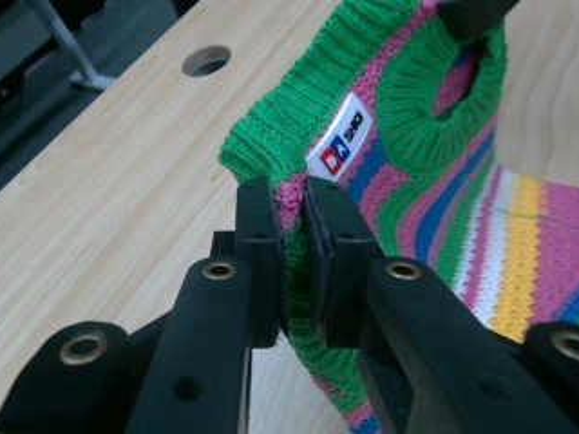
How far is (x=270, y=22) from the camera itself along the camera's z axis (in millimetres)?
391

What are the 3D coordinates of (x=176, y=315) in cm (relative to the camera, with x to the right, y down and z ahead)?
(-1.8, 1.6, 6.3)

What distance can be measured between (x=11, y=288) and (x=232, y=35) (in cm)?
30.0

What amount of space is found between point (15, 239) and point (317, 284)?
0.286 meters

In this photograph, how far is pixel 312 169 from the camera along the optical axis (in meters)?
0.121

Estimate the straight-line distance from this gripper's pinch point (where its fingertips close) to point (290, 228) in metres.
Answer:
0.008

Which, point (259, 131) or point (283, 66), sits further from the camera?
point (283, 66)

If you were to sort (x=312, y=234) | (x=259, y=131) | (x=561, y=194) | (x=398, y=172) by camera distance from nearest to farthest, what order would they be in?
(x=312, y=234)
(x=259, y=131)
(x=398, y=172)
(x=561, y=194)

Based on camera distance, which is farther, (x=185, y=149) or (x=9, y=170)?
(x=9, y=170)

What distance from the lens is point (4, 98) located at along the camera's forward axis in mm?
1498

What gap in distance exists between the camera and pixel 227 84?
346 mm

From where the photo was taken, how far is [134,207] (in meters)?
0.279

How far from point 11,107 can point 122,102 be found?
1593mm

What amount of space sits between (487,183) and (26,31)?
1.770 m

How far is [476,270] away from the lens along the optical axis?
0.199m

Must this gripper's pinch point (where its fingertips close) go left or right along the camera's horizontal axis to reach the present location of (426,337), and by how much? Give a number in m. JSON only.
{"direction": "right", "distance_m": 0.019}

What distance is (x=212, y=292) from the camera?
6.8 centimetres

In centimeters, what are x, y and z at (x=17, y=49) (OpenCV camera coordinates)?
(-103.9, -64.0, 141.1)

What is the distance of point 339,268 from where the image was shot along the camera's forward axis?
3.23 inches

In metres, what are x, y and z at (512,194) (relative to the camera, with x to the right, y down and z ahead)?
(0.121, -0.012, 0.223)

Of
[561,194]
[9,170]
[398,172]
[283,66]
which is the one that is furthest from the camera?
[9,170]

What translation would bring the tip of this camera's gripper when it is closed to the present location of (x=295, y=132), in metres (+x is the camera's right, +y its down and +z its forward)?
(0.001, -0.028, 0.010)

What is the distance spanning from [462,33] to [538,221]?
12.0cm

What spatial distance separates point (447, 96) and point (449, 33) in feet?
0.120

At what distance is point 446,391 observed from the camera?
0.051 metres

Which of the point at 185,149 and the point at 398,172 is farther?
the point at 185,149

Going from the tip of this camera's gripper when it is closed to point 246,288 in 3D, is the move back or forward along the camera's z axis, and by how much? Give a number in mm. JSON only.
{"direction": "back", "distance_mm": 42}
